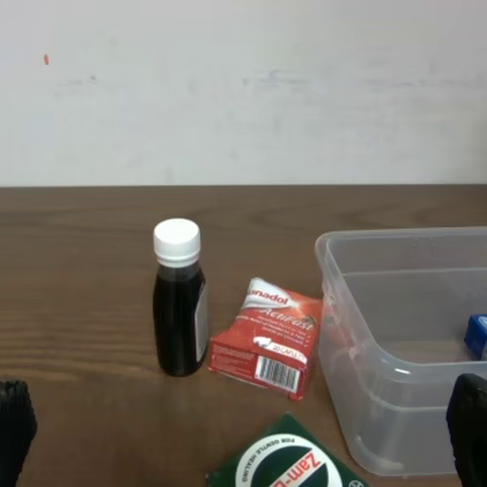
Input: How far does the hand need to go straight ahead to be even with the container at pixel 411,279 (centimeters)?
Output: 20.4 centimeters
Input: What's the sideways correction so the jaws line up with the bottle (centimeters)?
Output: 3.1 centimeters to the left
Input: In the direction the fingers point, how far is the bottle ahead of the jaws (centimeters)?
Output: 17.3 centimeters
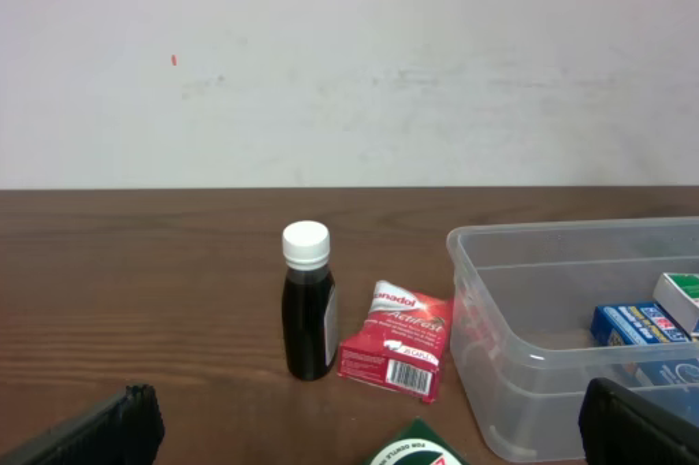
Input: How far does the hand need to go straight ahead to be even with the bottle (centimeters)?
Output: 17.3 centimeters
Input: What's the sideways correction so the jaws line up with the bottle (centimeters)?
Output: 3.1 centimeters to the left
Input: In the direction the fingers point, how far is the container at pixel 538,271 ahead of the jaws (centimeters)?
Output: 20.2 centimeters
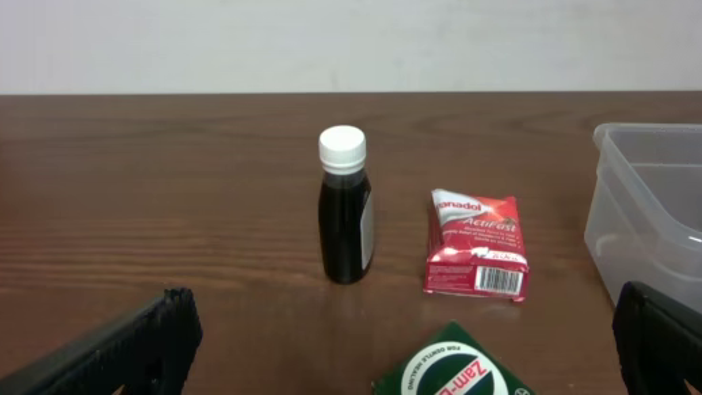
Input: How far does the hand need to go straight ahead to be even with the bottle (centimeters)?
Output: 17.3 centimeters
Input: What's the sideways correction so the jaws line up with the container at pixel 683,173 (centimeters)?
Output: 20.3 centimeters to the right
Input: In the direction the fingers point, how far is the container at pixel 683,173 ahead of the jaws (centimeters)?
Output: 20.0 centimeters
